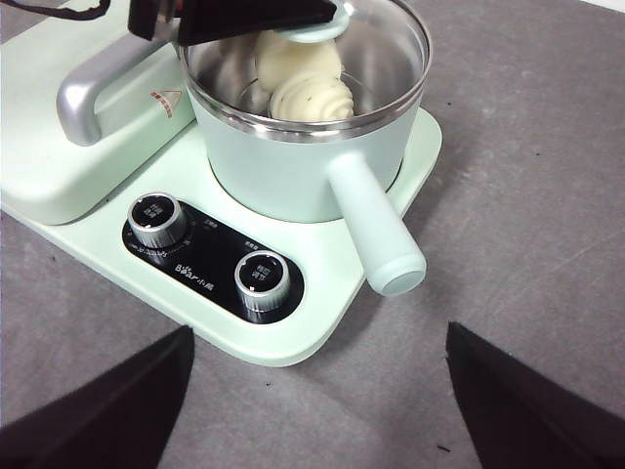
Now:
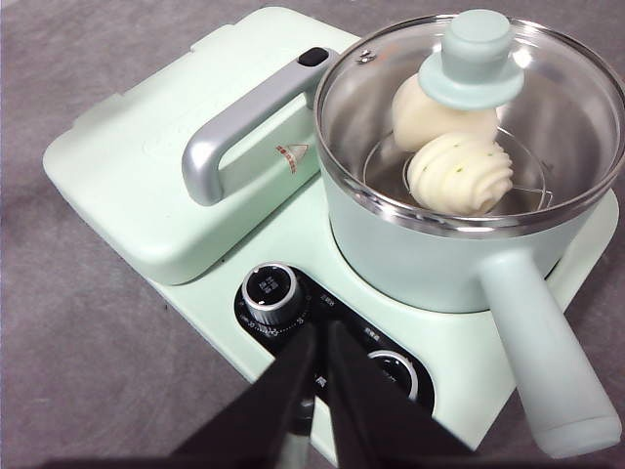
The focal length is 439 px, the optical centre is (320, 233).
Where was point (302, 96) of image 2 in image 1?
[170, 45]
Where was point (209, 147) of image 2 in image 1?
[83, 87]
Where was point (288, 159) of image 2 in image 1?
[163, 104]
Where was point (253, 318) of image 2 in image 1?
[142, 244]
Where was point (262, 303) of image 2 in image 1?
[148, 226]
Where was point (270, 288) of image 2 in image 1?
[154, 213]
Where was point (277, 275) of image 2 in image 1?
[161, 202]
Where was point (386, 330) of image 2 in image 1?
[263, 241]
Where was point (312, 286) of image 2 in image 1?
[195, 214]
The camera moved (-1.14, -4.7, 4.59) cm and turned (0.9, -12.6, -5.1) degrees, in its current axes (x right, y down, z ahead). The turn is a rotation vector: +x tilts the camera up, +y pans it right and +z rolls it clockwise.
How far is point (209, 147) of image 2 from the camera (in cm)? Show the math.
In image 1: (83, 87)
Lens distortion: small
Without the rotation = (83, 87) rotated by (-0.9, 12.6, 5.1) degrees = (209, 92)
Disparity in y = 92 − 147 = -55 px
Pixels from centre = 92 − 233 = -141 px
Depth = (focal length × move down − pixels from centre × move ahead) ÷ disparity = (439 × (-4.7) − (-141) × 4.59) ÷ (-55) = (-2063.3 − (-647.19)) ÷ (-55) = -1416.11 ÷ (-55) = 25.7 cm
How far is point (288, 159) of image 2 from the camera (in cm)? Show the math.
In image 1: (163, 104)
Lens distortion: small
Without the rotation = (163, 104) rotated by (-0.9, 12.6, 5.1) degrees = (277, 109)
Disparity in y = 109 − 159 = -50 px
Pixels from centre = 109 − 233 = -124 px
Depth = (focal length × move down − pixels from centre × move ahead) ÷ disparity = (439 × (-4.7) − (-124) × 4.59) ÷ (-50) = (-2063.3 − (-569.16)) ÷ (-50) = -1494.14 ÷ (-50) = 29.9 cm
